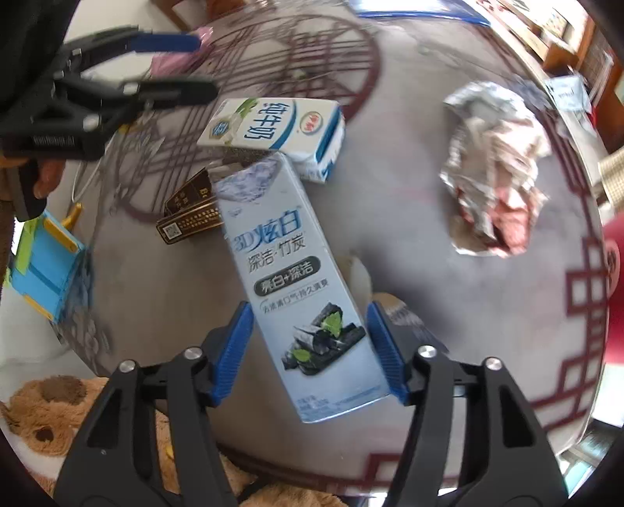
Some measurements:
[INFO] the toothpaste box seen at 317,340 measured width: 4.5 centimeters
